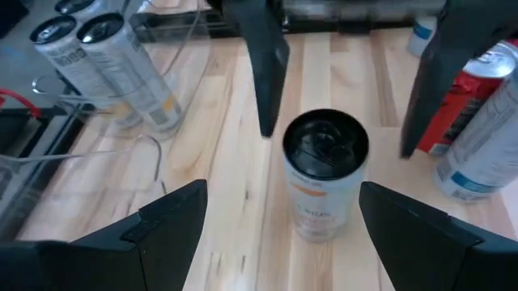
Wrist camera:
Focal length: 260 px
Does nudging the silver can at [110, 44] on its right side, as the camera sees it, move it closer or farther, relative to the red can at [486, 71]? Farther
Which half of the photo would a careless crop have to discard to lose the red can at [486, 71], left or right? Right
